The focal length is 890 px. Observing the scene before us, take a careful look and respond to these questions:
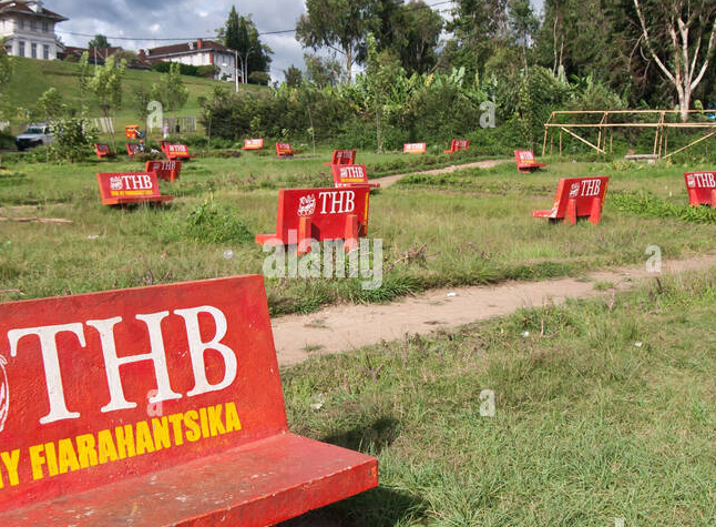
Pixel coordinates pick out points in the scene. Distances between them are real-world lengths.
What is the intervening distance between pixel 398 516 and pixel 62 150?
1545 inches

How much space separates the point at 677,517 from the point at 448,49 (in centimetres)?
6953

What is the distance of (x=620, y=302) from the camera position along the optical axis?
30.7ft

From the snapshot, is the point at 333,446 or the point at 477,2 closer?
the point at 333,446

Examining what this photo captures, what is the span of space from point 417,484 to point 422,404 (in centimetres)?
139

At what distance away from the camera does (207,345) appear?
388cm

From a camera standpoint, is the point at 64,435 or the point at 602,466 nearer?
the point at 64,435

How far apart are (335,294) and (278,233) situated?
7.68 ft

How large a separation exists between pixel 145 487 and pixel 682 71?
4607 cm

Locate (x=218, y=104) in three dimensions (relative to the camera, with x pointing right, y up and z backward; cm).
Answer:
(-842, 952, -5390)

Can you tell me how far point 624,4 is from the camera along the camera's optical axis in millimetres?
46555

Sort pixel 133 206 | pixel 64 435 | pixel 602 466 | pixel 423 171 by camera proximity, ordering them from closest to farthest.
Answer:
pixel 64 435
pixel 602 466
pixel 133 206
pixel 423 171

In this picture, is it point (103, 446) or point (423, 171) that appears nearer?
point (103, 446)

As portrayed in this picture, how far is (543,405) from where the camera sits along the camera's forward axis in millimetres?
5781

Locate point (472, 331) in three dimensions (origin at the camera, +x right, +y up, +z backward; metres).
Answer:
(1.03, -0.62, -8.07)

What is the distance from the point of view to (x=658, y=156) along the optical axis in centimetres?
3320

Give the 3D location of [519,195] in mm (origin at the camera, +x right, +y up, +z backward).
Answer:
(4058, 1688, -22778)

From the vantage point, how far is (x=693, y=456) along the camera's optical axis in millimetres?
4781

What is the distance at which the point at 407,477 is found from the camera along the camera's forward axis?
14.6ft

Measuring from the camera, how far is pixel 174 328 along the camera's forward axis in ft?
12.4

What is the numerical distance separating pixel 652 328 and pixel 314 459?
523 centimetres

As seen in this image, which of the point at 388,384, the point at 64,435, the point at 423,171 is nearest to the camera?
the point at 64,435

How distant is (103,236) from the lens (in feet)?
46.6
